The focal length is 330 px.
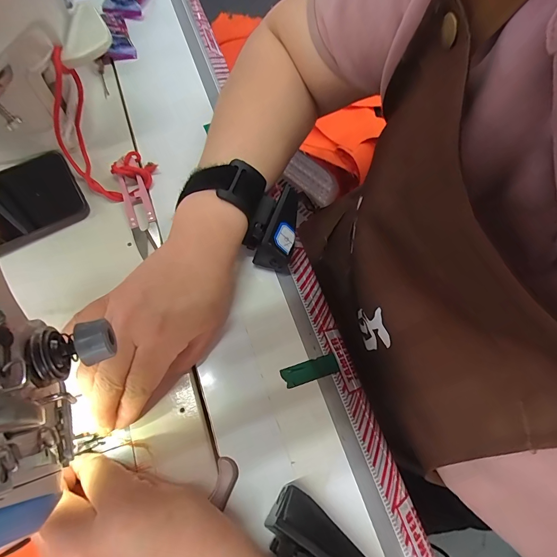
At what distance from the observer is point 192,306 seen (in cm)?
21.5

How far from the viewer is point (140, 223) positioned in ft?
0.946

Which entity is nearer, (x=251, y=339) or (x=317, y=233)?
(x=251, y=339)

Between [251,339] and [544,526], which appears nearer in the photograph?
[544,526]

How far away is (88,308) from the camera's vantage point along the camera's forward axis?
0.751 feet

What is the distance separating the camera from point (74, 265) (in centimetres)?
27.6

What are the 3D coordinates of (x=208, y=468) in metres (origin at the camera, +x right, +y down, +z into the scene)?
(-0.050, 0.135, 0.231)

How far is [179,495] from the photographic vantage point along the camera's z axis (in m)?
0.186

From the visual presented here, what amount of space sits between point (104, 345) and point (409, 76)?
23.5cm

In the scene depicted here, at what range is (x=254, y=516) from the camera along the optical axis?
221 millimetres

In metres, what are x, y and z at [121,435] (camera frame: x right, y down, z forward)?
(-0.115, 0.114, 0.232)

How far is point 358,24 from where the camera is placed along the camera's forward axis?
0.700ft

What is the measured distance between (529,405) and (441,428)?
0.058 m

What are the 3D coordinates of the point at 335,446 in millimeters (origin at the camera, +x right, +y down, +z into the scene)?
(41, 123, 244)

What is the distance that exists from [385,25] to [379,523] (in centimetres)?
32.0

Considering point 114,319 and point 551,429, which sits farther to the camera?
point 114,319

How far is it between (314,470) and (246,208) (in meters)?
0.197

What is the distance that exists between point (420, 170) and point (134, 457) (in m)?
0.258

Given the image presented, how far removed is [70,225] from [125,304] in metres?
0.126

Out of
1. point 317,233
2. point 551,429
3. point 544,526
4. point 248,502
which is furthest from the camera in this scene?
point 317,233

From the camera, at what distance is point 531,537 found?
18.5 cm

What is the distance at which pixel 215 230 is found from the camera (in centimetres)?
23.1

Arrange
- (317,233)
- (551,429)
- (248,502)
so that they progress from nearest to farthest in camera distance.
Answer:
(551,429) < (248,502) < (317,233)
